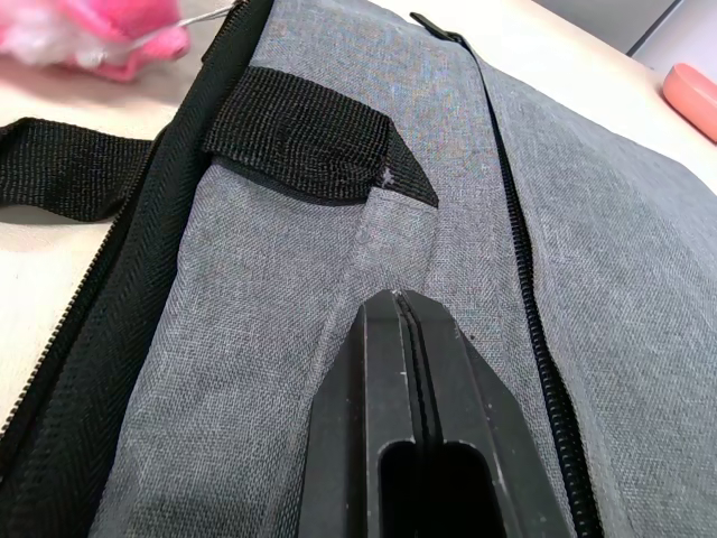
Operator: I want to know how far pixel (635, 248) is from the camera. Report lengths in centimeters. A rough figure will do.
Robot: 14 cm.
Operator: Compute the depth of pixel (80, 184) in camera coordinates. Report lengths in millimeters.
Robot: 115 mm.
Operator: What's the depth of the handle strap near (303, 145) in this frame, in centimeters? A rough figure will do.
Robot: 12 cm.
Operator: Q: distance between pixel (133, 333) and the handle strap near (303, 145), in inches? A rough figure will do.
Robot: 3 in.
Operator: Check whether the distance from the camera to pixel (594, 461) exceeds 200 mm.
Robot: No.
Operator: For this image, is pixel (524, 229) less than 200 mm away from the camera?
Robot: Yes.
